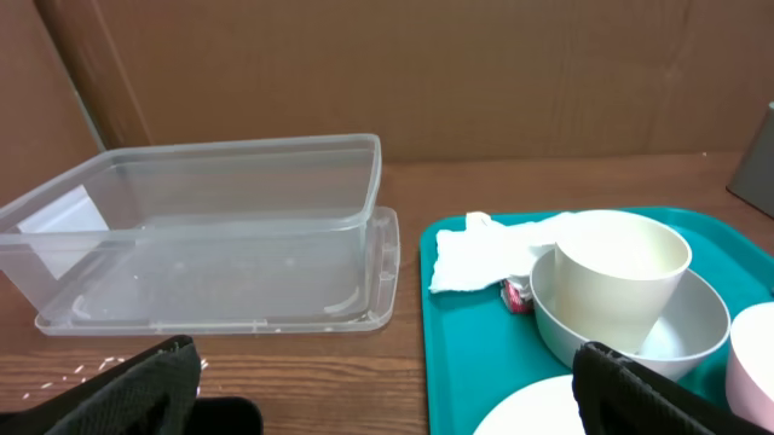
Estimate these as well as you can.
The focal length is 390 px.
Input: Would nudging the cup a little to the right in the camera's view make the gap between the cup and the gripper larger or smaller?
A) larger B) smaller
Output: A
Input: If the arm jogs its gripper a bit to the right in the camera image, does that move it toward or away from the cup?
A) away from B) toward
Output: B
